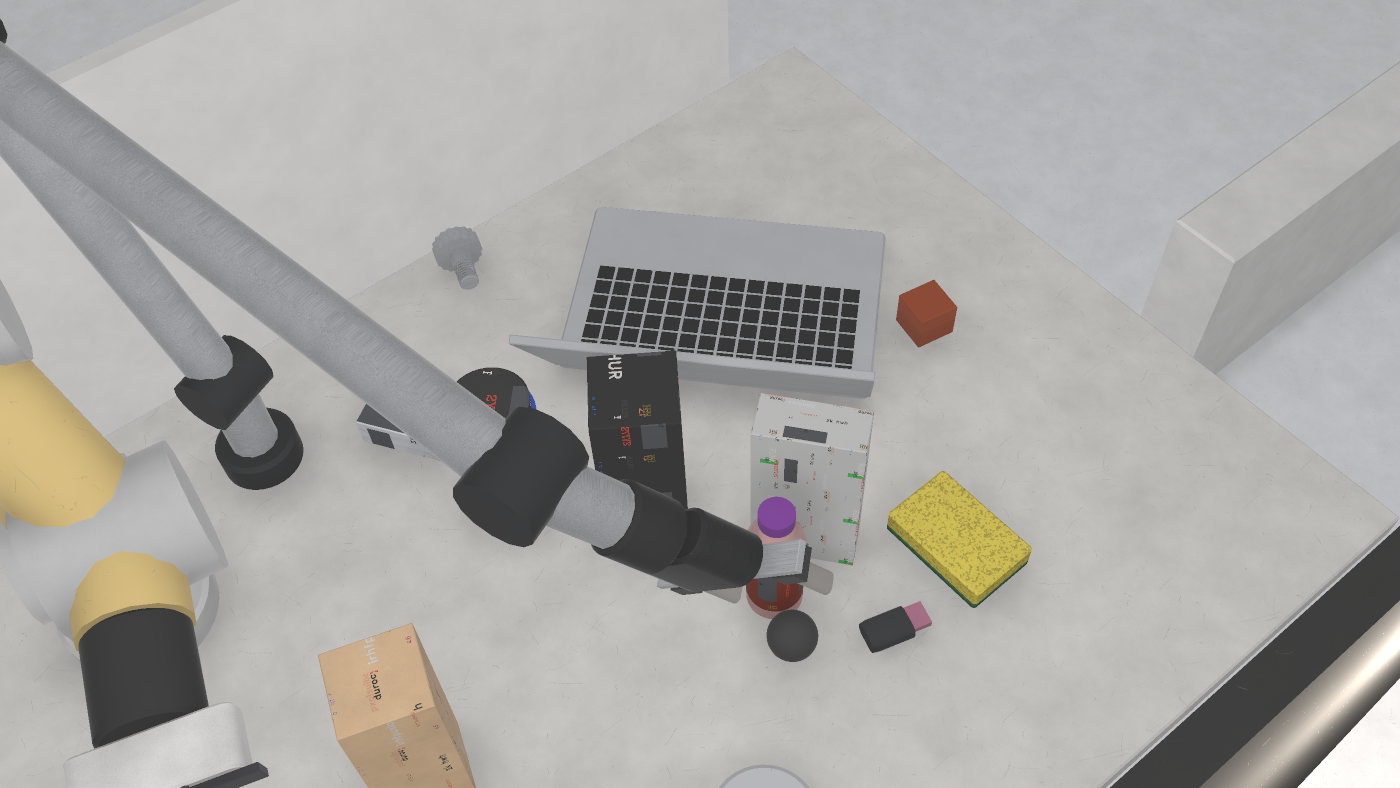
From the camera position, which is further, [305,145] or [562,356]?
[305,145]

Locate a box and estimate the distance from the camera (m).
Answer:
[813, 468], 1.073 m

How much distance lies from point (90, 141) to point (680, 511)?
447mm

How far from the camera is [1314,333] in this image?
7.827ft

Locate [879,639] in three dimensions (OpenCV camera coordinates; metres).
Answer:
(0.149, 0.203, 1.127)

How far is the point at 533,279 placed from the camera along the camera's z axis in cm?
138.8

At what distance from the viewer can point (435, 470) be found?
1257mm

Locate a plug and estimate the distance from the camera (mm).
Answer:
(894, 626), 1133 mm

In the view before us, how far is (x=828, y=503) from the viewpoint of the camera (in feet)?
3.643

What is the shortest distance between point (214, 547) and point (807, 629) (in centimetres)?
46.7

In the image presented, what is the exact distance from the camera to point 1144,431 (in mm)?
1257

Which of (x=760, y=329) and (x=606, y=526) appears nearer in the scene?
(x=606, y=526)

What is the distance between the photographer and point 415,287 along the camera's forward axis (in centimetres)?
138.7

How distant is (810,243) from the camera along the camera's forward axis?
1389mm

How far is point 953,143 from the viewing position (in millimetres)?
2686

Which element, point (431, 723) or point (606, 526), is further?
point (431, 723)

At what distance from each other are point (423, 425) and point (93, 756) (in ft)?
0.961

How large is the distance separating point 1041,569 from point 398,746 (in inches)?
22.13

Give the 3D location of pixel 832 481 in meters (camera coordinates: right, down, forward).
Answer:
(0.105, 0.070, 1.082)
